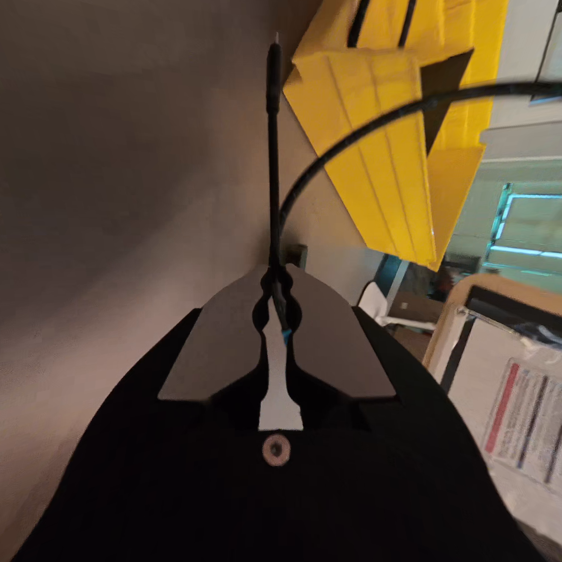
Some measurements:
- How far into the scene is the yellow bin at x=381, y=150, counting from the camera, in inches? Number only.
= 7.4
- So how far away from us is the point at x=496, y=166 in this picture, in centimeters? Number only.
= 273.3
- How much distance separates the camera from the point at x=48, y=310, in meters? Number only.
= 0.121
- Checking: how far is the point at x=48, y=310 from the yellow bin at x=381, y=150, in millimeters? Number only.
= 238
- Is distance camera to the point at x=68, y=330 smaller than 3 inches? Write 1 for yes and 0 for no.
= 0
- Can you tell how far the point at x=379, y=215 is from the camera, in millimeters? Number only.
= 281
